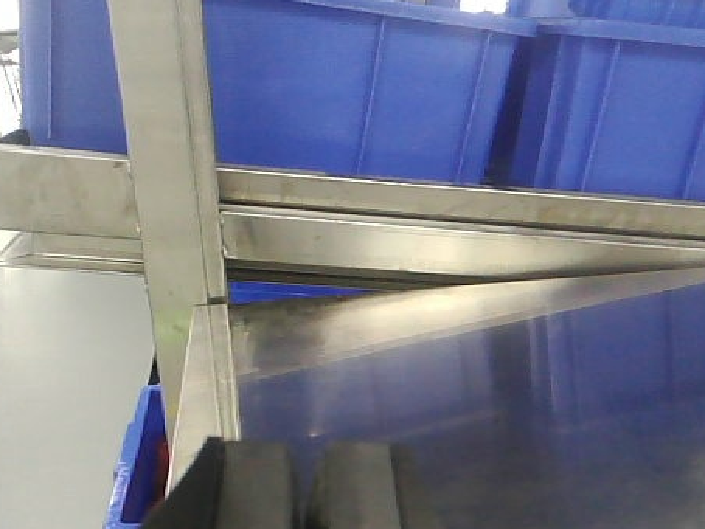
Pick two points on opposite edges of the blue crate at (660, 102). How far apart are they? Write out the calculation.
Actual span ~ 14.5 cm
Edge pixels: (653, 196), (666, 26)
Apparent span = sqrt((666 - 653)**2 + (196 - 26)**2) = 170 px
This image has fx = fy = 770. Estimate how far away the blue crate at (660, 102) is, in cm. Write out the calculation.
Depth = focal length * actual span / apparent span = 770 * 14.5 / 170 = 65.7 cm
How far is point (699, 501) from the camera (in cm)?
35.0
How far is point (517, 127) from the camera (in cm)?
75.5
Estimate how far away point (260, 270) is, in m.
0.641
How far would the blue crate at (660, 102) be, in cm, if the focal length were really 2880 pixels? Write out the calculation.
Depth = focal length * actual span / apparent span = 2880 * 14.5 / 170 = 245.6 cm
